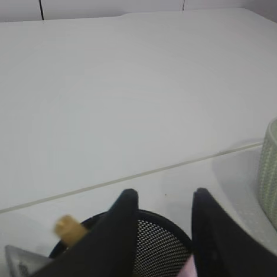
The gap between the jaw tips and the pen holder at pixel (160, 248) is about 6.8 cm.
